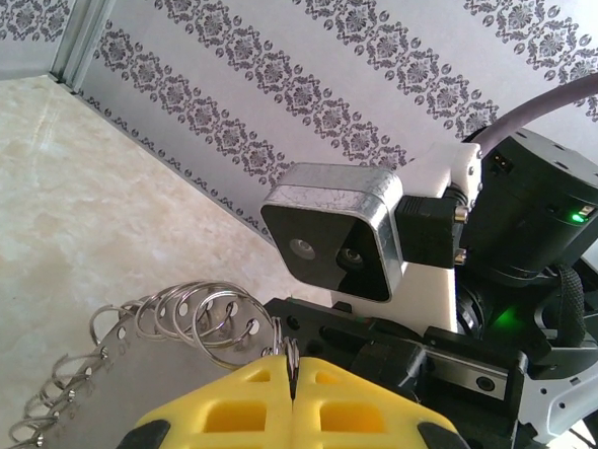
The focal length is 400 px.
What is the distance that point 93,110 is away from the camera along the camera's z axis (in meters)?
0.63

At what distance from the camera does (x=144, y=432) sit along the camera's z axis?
60 mm

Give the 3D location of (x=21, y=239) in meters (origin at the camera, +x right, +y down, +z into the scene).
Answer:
(-0.268, 0.015, 0.376)

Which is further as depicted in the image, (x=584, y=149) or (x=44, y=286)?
(x=584, y=149)

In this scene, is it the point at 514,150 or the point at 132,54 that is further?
the point at 132,54

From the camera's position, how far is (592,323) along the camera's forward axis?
0.762 feet

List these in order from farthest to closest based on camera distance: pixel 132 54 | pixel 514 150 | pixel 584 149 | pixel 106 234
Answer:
1. pixel 132 54
2. pixel 584 149
3. pixel 106 234
4. pixel 514 150

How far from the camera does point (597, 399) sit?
0.38 meters

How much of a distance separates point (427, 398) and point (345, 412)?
0.09 m

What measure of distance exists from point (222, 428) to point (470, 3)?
25.61 inches

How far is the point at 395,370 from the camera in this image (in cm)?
13.1

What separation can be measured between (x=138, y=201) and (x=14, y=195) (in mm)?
147

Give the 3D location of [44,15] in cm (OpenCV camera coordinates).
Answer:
(-37.9, -31.1, 58.5)

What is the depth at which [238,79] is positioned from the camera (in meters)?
0.66

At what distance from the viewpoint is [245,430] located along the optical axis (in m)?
0.07

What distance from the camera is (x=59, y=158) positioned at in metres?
0.49

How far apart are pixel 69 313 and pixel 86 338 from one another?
2.9 cm
